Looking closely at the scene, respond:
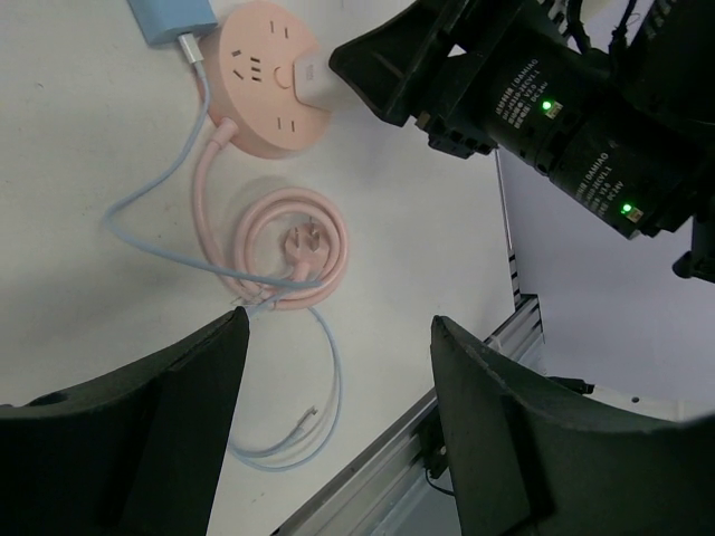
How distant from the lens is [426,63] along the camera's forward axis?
0.758ft

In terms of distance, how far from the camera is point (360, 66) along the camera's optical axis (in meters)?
0.265

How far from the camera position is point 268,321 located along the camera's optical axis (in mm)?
327

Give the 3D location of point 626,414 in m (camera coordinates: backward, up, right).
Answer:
(-0.070, -0.023, 0.044)

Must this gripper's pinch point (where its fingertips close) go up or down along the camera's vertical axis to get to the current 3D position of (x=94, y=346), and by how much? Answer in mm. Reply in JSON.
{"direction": "down", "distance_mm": 24}

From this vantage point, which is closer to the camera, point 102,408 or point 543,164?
point 102,408

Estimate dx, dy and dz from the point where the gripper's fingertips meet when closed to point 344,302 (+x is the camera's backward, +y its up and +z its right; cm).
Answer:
(-24.1, -1.0, -0.4)

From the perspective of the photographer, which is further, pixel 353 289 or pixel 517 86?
pixel 353 289

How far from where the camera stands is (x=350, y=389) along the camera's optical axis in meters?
0.394

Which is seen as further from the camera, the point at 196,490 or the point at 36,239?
the point at 36,239

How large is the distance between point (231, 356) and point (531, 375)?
0.278 ft

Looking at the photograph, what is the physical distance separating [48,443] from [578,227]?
72.9cm

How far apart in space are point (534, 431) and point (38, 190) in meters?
0.253

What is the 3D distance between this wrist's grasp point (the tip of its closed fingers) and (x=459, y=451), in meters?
0.058

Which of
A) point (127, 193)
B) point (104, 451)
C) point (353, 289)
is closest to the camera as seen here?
point (104, 451)

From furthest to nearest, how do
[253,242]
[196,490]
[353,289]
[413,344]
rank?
1. [413,344]
2. [353,289]
3. [253,242]
4. [196,490]

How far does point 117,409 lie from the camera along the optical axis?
0.070 m

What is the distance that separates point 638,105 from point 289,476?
0.326 m

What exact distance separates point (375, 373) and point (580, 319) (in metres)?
0.453

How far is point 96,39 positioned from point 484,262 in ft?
1.638

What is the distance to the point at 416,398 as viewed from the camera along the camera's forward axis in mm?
473

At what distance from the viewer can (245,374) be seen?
31.1cm

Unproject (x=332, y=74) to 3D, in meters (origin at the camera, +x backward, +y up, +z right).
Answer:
(-0.299, 0.135, -0.016)

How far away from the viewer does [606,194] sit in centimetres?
19.9

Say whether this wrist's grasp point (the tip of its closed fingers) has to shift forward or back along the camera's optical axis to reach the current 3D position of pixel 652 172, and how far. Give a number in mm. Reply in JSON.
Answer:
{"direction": "forward", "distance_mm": 38}

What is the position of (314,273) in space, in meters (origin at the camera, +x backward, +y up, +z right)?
(-0.326, -0.002, -0.031)

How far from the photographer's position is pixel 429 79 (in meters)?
0.239
